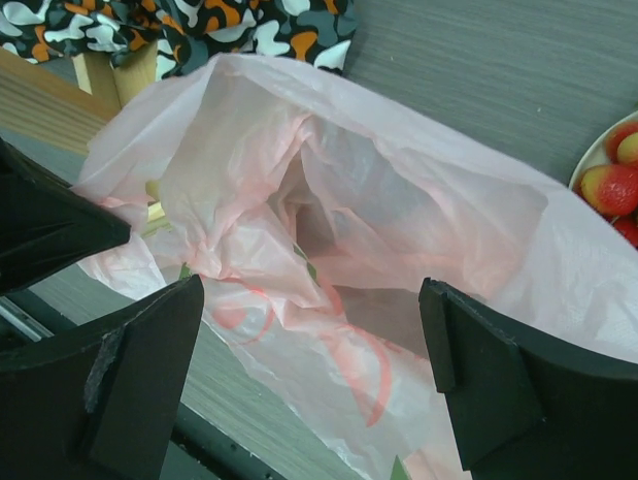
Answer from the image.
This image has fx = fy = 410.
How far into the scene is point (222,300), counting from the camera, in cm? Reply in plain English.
29.5 cm, roughly.

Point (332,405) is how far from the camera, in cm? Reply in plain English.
Looks like 28.0 cm.

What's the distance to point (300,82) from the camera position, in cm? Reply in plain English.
It's roughly 22.8 cm from the lens.

